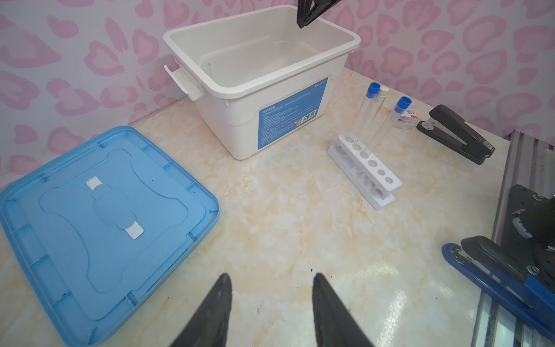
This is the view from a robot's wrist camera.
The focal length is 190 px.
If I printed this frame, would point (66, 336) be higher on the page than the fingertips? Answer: no
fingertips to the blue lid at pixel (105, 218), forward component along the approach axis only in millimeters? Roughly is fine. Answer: 206
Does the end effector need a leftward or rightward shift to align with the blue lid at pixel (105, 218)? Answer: left
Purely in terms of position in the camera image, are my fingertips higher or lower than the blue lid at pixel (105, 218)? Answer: lower
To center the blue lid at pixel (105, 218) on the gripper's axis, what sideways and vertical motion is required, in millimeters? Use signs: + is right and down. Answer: (-278, 126)
